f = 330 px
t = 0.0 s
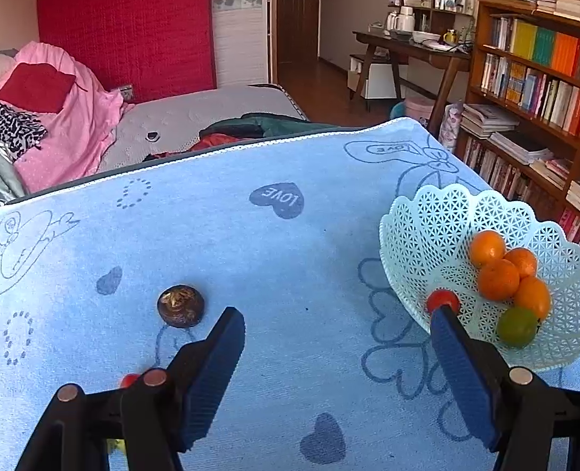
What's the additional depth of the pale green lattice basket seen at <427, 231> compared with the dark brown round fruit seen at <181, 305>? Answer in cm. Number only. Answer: 4.4
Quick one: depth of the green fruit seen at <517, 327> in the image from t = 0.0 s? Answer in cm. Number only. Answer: 20.3
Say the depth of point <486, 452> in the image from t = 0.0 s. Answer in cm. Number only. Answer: 16.1
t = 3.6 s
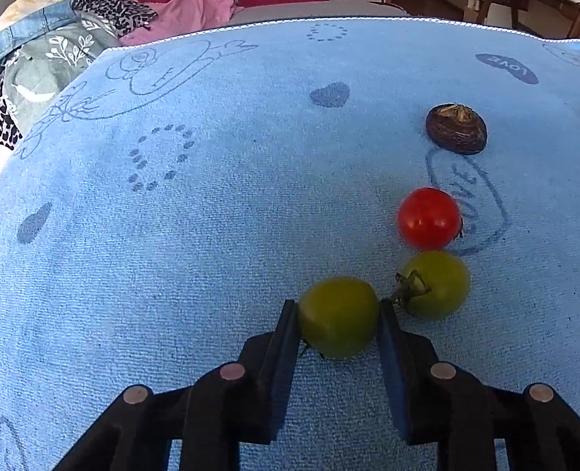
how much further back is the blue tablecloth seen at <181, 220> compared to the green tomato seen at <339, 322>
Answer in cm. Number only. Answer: 6.3
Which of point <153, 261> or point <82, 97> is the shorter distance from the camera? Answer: point <153, 261>
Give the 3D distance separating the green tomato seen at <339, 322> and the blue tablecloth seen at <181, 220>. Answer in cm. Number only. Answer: 10.4
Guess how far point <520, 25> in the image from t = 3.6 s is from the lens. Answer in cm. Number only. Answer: 181.2
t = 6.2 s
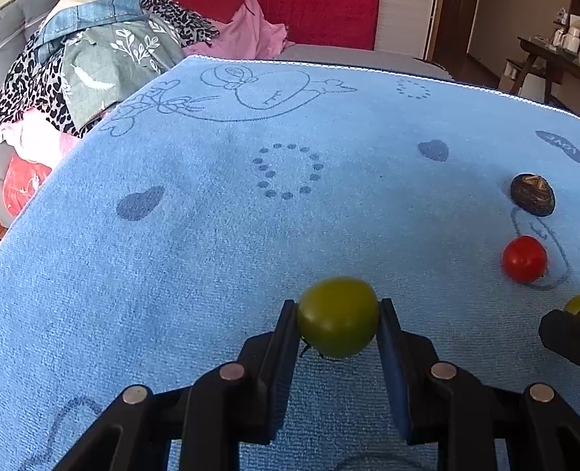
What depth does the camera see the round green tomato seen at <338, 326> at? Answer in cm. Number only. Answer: 10.5
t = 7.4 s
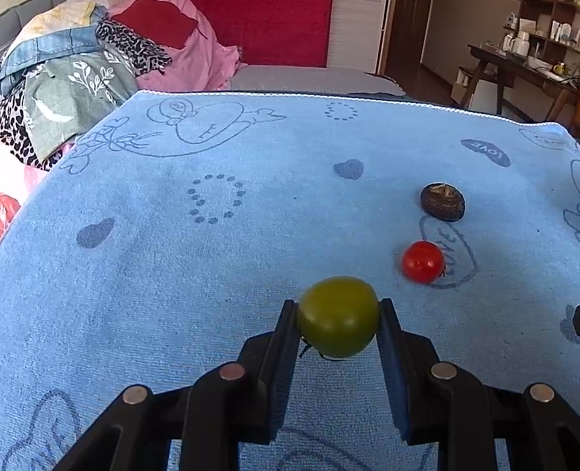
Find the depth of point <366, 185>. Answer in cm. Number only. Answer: 29.4
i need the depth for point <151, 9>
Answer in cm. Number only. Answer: 136.8
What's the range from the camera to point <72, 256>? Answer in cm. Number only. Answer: 21.1
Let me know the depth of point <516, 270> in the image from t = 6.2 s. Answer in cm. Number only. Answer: 15.8
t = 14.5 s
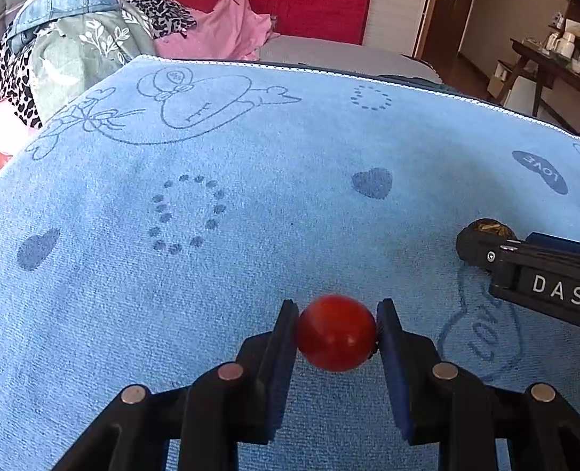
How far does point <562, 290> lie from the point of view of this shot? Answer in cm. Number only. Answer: 8.4
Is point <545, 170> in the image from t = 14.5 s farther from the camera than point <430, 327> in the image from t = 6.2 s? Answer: Yes
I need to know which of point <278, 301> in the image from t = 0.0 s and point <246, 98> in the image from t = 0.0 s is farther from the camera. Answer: point <246, 98> in the image from t = 0.0 s
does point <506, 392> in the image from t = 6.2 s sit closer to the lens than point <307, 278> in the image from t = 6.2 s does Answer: Yes
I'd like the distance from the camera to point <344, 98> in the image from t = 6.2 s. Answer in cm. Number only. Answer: 32.2
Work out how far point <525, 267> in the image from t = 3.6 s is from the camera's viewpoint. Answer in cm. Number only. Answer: 13.3
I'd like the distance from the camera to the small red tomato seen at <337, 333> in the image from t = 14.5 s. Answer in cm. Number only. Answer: 10.7
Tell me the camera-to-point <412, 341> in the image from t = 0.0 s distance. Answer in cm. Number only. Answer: 24.2
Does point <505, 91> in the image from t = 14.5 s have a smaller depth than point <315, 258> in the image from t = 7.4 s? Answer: No
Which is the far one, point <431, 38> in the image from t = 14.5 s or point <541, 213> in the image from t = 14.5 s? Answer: point <431, 38> in the image from t = 14.5 s
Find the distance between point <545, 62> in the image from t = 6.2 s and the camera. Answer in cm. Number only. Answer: 188.6
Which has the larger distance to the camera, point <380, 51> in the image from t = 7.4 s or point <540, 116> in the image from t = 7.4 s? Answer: point <380, 51> in the image from t = 7.4 s
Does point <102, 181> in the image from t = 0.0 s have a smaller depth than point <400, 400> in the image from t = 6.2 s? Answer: No
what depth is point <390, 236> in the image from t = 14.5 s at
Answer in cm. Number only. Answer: 19.7
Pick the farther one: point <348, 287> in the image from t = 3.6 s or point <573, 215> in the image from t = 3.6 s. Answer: point <573, 215> in the image from t = 3.6 s
